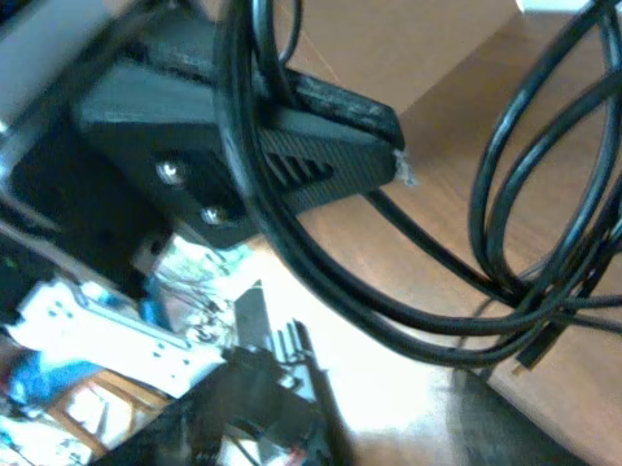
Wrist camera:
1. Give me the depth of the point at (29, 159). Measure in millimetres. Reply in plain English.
The point at (29, 159) is at a depth of 107 millimetres.
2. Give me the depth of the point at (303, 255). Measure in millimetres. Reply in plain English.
The point at (303, 255) is at a depth of 102 millimetres.
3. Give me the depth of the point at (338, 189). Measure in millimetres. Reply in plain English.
The point at (338, 189) is at a depth of 116 millimetres.
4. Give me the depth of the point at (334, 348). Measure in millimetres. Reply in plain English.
The point at (334, 348) is at a depth of 614 millimetres.
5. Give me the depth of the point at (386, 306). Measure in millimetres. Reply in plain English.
The point at (386, 306) is at a depth of 109 millimetres.
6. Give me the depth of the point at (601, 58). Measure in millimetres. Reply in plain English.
The point at (601, 58) is at a depth of 620 millimetres.
